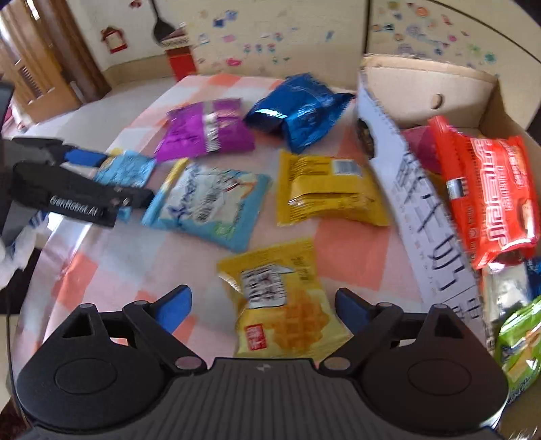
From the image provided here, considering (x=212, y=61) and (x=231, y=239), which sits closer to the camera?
(x=231, y=239)

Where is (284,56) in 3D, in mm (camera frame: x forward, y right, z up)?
(286, 27, 241)

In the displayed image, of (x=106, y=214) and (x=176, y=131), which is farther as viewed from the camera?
(x=176, y=131)

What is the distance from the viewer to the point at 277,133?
0.775 ft

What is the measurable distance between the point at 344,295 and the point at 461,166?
0.321 feet

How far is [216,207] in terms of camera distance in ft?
0.618

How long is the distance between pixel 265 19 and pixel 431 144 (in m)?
0.259

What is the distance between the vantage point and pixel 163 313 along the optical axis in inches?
3.75

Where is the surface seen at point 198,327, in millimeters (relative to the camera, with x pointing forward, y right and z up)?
(157, -44, -64)

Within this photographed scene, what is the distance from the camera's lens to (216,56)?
1.040 feet

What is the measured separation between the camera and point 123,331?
0.076 m

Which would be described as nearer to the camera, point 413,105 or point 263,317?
point 263,317

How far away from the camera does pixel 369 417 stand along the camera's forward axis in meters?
0.037

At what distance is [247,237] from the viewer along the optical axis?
18.2cm

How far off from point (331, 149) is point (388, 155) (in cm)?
7.3

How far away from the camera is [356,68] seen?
26.2 centimetres

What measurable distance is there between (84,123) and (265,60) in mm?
1095

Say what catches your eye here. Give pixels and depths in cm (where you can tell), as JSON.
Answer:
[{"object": "red pack", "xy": [487, 189]}, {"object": "yellow packet", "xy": [277, 301], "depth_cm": 14.3}, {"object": "open cardboard box", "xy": [440, 219], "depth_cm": 11.1}]
